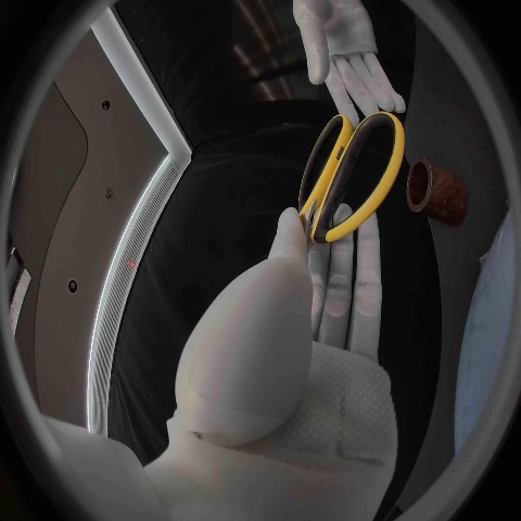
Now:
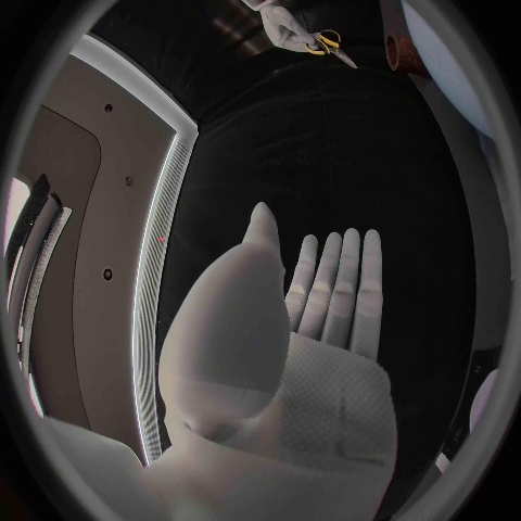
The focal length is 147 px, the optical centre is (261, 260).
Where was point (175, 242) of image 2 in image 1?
[144, 271]
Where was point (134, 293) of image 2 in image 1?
[95, 314]
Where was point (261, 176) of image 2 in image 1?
[239, 245]
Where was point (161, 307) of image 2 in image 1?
[121, 334]
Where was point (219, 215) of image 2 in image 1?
[191, 269]
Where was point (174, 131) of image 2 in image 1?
[166, 152]
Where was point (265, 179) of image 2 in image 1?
[242, 251]
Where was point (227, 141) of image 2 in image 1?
[215, 185]
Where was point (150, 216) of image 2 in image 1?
[124, 236]
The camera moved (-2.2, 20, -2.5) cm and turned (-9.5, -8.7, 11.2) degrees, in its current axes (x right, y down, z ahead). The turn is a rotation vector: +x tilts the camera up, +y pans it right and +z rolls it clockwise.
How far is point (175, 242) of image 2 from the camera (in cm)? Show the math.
Match in image 1: (144, 271)
Lens distortion: too large to triangulate
Depth: about 112.8 cm
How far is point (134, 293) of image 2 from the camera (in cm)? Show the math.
Match in image 1: (95, 314)
Lens distortion: too large to triangulate
Depth: about 96.8 cm
